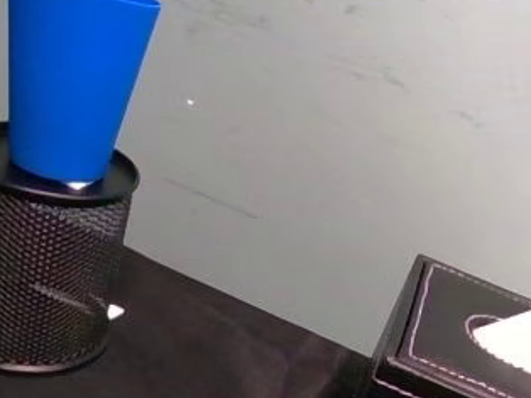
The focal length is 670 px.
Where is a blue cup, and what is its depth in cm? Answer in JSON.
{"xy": [78, 27], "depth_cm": 25.9}
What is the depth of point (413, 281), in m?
0.34
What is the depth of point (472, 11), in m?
0.58
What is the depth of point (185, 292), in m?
0.44
